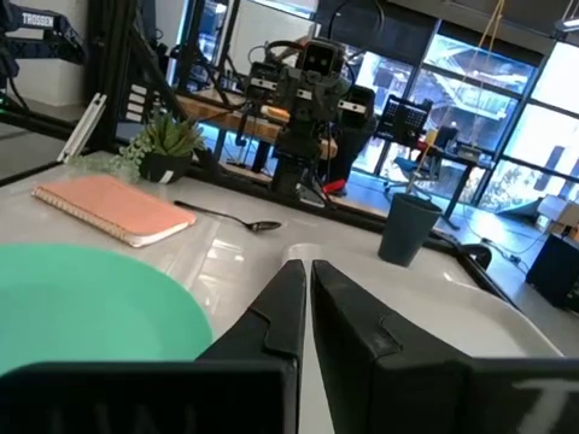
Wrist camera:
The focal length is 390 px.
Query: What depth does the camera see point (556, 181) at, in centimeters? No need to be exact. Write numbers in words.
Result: four hundred forty-two centimetres
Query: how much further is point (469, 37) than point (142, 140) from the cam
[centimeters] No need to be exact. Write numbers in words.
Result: three hundred fifty-one centimetres
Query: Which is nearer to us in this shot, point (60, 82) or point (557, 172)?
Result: point (60, 82)
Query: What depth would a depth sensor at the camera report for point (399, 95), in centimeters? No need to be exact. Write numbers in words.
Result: four hundred thirty-four centimetres
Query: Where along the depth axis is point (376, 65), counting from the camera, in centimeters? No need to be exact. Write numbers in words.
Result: four hundred twenty-eight centimetres
